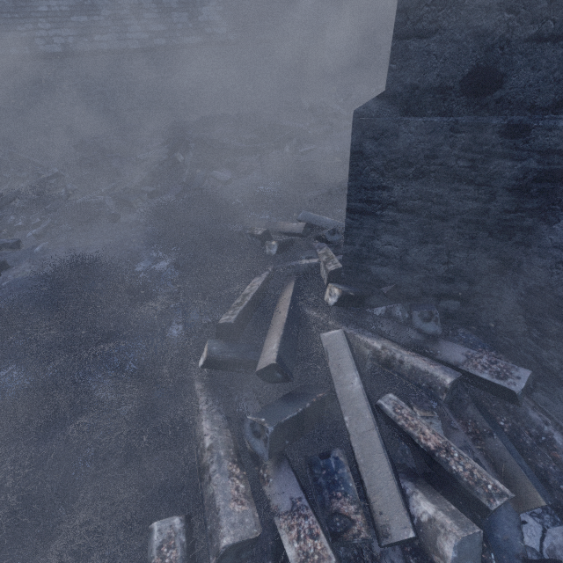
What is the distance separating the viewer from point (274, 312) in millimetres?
3160

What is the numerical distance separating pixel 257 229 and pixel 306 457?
306 cm

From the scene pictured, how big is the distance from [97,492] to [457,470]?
8.28ft

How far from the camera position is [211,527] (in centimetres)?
166

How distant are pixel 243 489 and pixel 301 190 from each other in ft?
17.2

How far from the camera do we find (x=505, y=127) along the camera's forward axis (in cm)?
181

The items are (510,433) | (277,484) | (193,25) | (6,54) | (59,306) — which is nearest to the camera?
(277,484)

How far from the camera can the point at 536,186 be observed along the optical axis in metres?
1.92

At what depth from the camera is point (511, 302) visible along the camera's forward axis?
7.82ft

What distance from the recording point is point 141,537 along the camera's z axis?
177cm

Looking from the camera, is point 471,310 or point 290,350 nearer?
point 290,350

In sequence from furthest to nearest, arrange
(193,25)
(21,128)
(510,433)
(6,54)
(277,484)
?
(193,25), (21,128), (6,54), (510,433), (277,484)

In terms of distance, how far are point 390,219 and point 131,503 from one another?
2.93 meters

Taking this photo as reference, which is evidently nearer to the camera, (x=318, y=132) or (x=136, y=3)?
(x=318, y=132)

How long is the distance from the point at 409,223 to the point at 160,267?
3.66m

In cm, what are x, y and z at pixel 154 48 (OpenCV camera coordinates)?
(-502, -920, 1112)

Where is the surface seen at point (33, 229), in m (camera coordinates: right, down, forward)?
(-5.15, -1.09, 5.86)

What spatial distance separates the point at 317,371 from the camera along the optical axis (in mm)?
2451

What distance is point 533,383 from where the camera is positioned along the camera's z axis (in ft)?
7.97

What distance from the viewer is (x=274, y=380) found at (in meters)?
2.32

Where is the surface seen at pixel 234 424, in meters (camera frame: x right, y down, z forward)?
(-0.41, 1.25, 2.46)

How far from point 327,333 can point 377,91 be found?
54.3 feet

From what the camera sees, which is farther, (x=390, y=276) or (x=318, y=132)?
(x=318, y=132)
